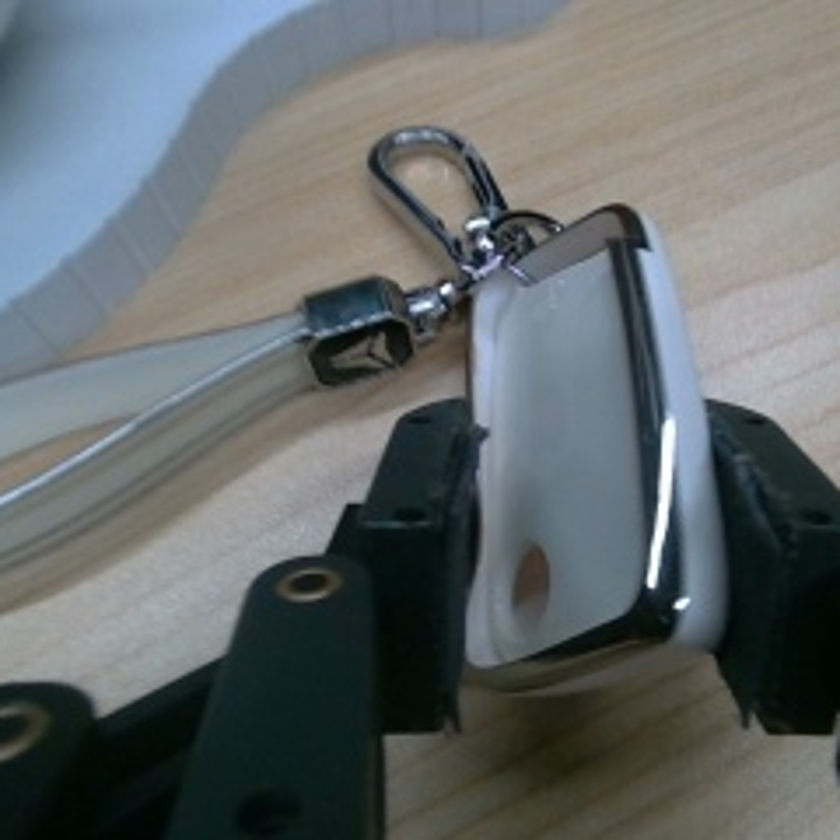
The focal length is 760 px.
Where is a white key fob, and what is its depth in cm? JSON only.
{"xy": [600, 582], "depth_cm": 7.8}
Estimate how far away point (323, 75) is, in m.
0.166
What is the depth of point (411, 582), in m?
0.073
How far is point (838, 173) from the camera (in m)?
0.154
